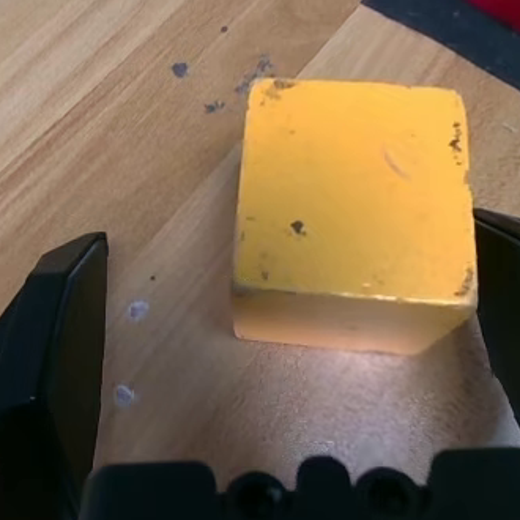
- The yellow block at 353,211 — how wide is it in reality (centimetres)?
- 3.7 centimetres
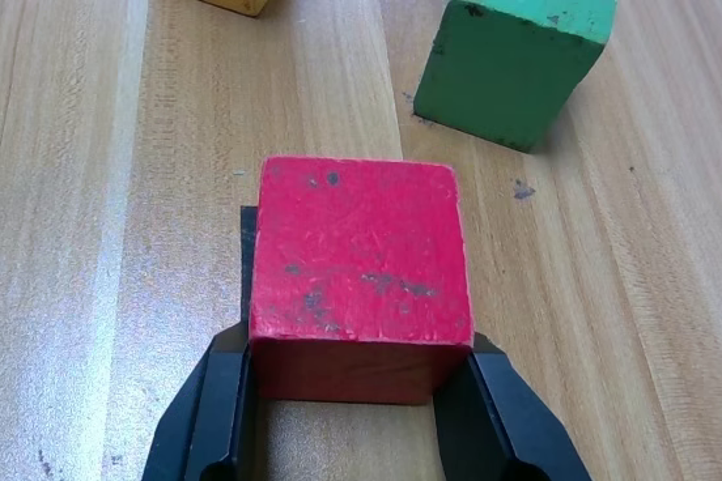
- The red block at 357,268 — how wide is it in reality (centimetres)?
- 4.0 centimetres
